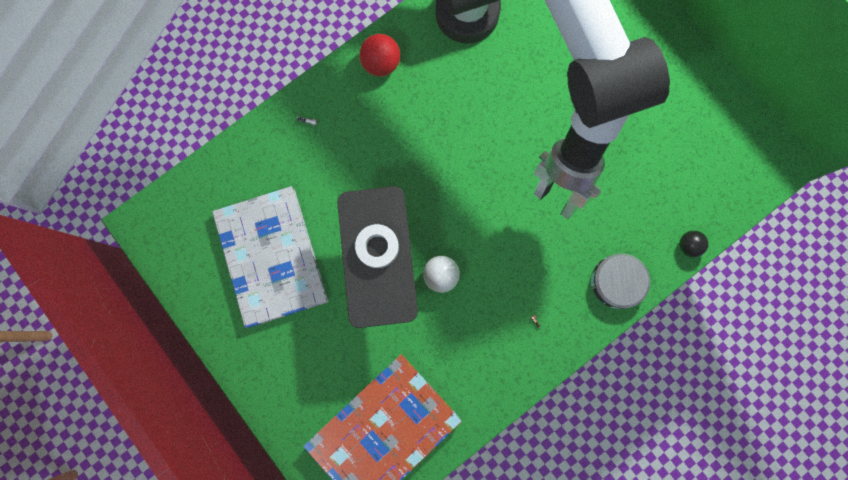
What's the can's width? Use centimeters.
8.9
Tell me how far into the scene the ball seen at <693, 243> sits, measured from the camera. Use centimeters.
98.0
